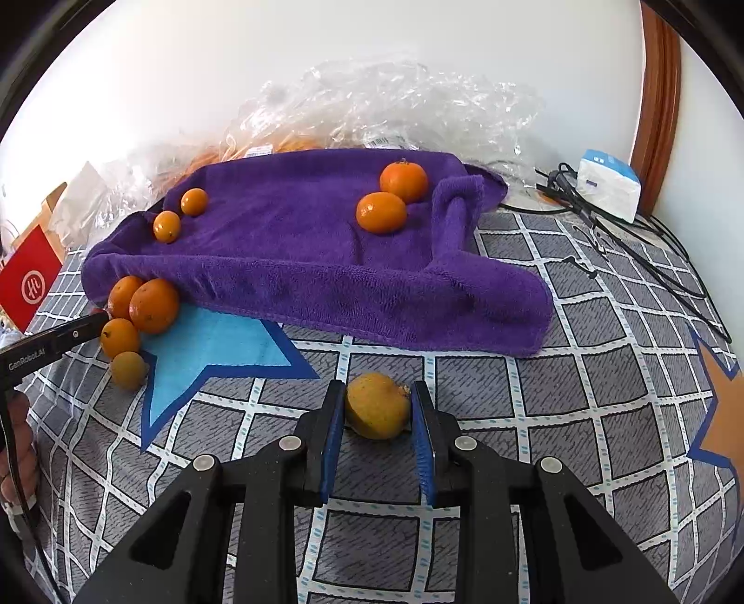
Give your best guess for how wide the orange near [381, 213] is.

3.6 centimeters

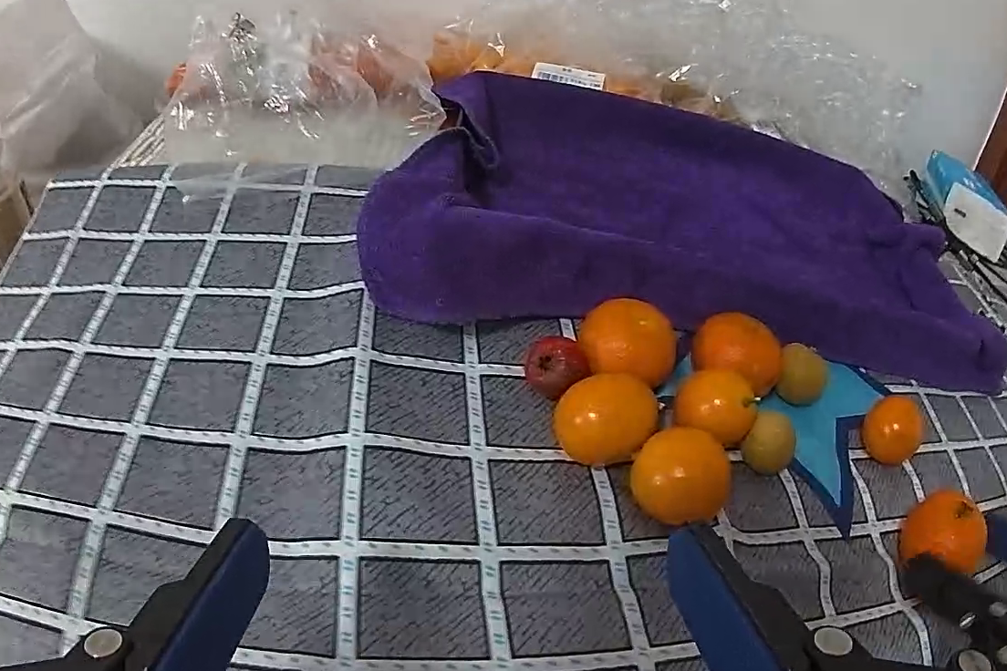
Give your best guess for how wide the small smooth orange fruit near [607, 418] is.

3.6 centimeters

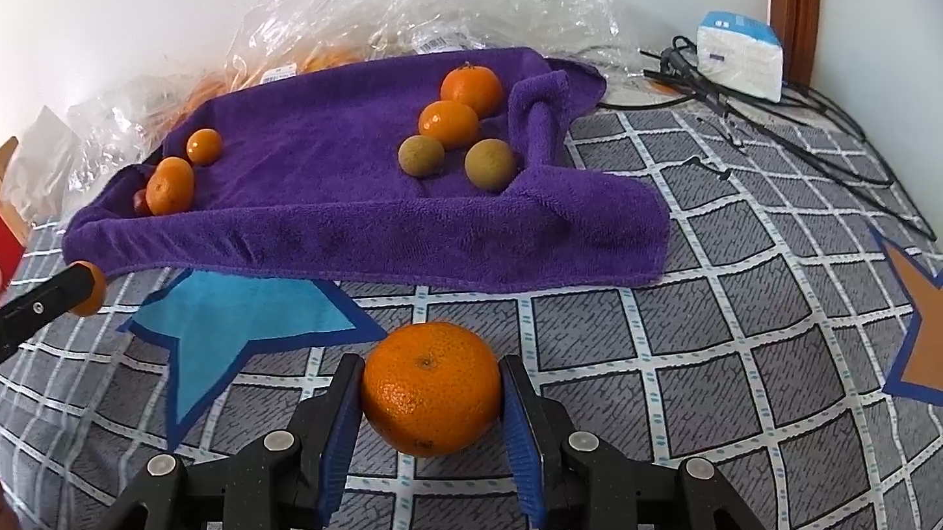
Give your best guess for how wide the big orange near [431, 391] is.

3.8 centimeters

